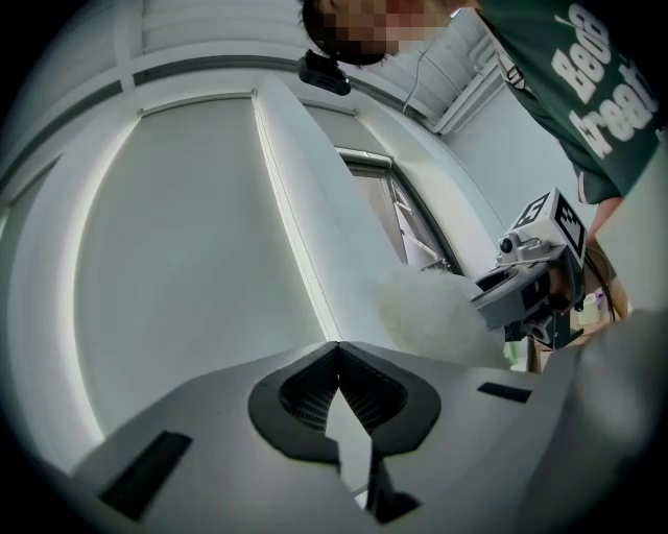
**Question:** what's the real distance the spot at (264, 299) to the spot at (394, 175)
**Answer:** Approximately 102.8 centimetres

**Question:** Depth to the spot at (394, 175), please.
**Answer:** Approximately 90.0 centimetres

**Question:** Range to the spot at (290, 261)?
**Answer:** Approximately 37.9 centimetres

